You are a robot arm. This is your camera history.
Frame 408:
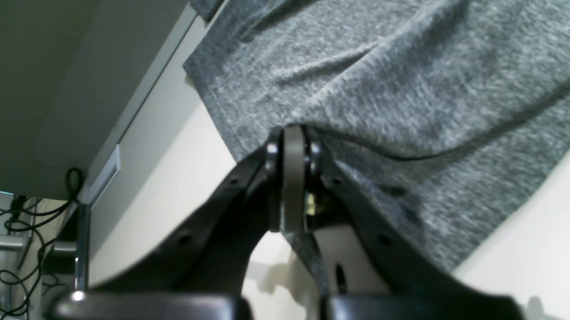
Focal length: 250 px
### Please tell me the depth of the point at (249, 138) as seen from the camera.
9.6 inches

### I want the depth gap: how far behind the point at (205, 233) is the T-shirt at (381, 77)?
2.7 inches

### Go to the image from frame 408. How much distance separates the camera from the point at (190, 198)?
11.2 inches

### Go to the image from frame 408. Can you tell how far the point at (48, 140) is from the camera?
19.6 inches

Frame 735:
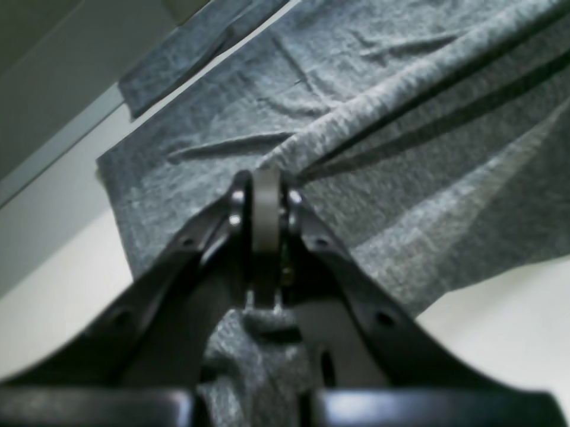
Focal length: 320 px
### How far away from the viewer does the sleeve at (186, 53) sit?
17.6 inches

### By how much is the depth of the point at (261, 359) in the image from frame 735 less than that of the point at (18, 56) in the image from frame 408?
6.2 inches

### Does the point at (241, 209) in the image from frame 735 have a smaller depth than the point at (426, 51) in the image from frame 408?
yes

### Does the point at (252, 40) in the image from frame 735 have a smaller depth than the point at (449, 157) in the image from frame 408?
no

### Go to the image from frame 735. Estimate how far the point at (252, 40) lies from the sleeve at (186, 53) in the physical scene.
4.3 inches

